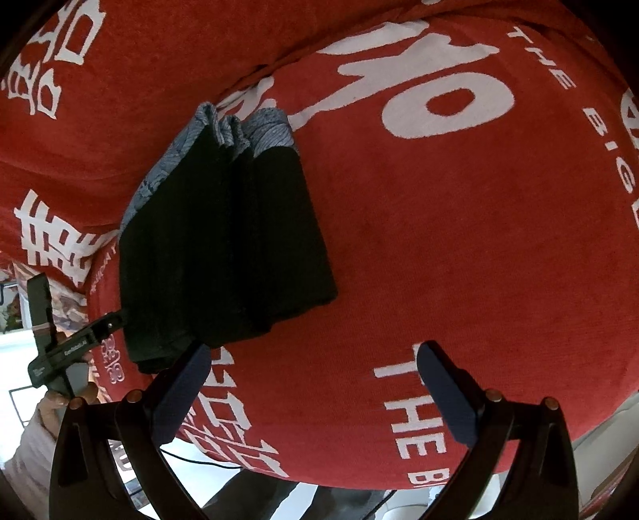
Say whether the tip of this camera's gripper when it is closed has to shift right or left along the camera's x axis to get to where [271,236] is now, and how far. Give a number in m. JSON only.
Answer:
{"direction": "left", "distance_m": 0.027}

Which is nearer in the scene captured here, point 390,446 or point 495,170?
point 495,170

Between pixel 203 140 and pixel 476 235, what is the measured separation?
0.209 m

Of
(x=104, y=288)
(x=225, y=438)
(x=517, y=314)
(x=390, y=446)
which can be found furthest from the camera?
(x=104, y=288)

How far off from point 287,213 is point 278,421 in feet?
0.618

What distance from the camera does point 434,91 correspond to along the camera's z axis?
5.52 inches

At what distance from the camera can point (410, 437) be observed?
150 mm

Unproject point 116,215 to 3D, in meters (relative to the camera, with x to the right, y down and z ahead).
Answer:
(-0.394, -0.113, 0.365)

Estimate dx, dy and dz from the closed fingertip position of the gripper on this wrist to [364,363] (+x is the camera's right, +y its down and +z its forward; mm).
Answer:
(35, 29, 37)

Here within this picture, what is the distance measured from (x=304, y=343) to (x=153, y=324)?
14.1 centimetres

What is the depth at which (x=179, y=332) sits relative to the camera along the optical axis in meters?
0.167

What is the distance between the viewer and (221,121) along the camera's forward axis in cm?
16.7

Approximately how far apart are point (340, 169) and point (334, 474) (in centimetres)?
28.5

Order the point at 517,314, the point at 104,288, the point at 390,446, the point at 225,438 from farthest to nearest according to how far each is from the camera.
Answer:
the point at 104,288 → the point at 225,438 → the point at 390,446 → the point at 517,314

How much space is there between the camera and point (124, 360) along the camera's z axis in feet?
1.339

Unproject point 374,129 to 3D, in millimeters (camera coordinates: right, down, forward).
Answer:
(47, -111, 164)

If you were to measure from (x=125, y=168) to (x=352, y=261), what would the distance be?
1.264 feet

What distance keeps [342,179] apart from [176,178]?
0.472 feet

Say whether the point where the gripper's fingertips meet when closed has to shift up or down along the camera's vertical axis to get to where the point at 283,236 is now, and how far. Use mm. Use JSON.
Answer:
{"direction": "up", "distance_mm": 59}

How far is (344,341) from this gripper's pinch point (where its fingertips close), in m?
0.051

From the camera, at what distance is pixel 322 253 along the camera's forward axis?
0.155 meters

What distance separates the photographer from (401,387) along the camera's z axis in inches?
6.03

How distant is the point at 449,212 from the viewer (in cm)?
14.0

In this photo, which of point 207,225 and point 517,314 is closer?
point 517,314

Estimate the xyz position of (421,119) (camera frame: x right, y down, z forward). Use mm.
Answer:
(81, -116, 147)

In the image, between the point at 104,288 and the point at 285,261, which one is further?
the point at 104,288

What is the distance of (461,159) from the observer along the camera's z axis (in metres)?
0.134
